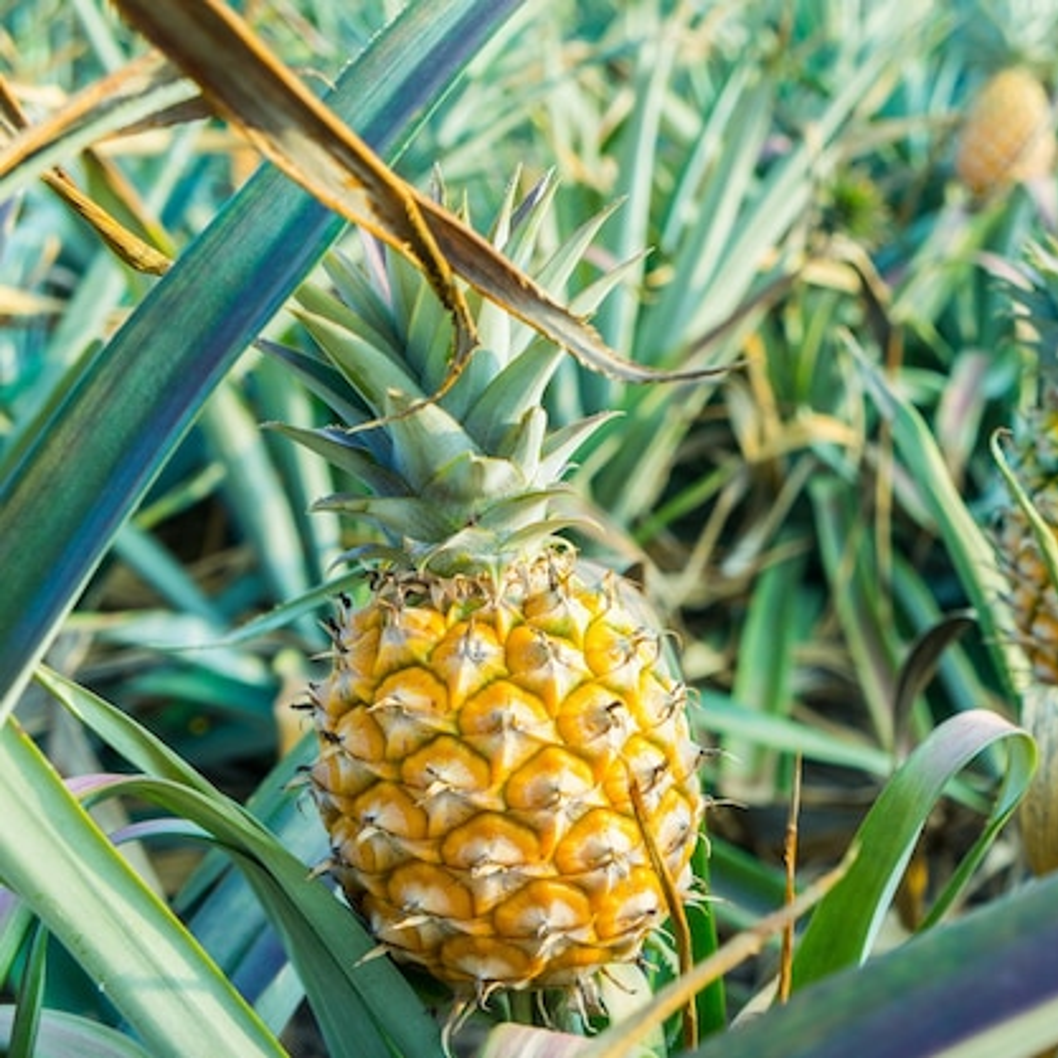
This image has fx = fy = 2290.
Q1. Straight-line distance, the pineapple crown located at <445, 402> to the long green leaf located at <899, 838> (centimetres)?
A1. about 19.9 cm

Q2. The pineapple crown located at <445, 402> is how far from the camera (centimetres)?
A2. about 72.1 cm

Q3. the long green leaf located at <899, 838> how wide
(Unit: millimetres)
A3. about 38 mm

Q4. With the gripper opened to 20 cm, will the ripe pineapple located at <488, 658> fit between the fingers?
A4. yes

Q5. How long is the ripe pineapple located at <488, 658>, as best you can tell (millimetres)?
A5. about 228 mm

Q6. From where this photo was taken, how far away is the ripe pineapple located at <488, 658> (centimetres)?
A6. about 69.9 cm

